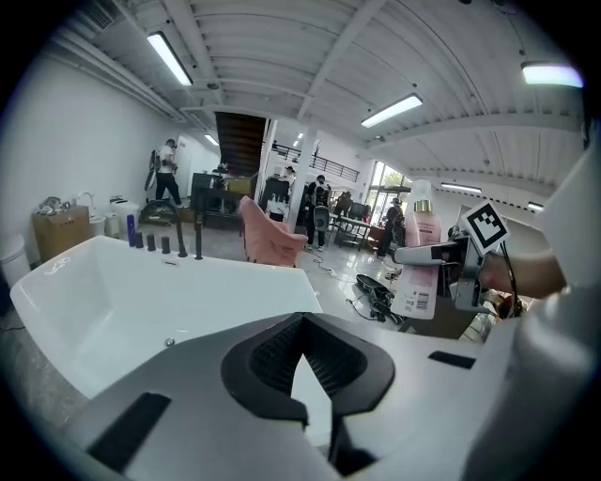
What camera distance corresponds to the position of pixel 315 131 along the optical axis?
2.785 meters

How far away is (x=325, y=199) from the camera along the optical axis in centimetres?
249.2

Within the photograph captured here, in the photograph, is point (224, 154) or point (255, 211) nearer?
point (255, 211)

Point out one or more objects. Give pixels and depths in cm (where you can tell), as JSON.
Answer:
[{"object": "bathtub", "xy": [113, 301]}, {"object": "bottle", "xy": [423, 228], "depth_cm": 20.3}]

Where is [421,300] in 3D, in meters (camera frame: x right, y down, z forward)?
(0.198, 0.096, 0.182)

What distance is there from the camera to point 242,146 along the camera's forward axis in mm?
3534

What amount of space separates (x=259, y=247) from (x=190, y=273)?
817 mm

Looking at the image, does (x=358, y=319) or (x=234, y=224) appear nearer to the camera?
(x=358, y=319)

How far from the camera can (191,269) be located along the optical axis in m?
0.615

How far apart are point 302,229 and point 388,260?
2.446m

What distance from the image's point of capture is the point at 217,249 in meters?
2.074

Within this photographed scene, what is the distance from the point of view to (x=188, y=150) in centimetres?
346.9

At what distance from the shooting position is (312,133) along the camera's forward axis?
110.30 inches

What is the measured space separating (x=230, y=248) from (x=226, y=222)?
1098mm

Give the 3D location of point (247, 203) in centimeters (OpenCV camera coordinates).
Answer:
(-48.7, -35.2, 123.1)

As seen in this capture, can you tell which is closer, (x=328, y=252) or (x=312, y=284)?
(x=312, y=284)

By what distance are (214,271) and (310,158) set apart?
10.619 feet

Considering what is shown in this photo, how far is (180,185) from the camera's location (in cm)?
362.7
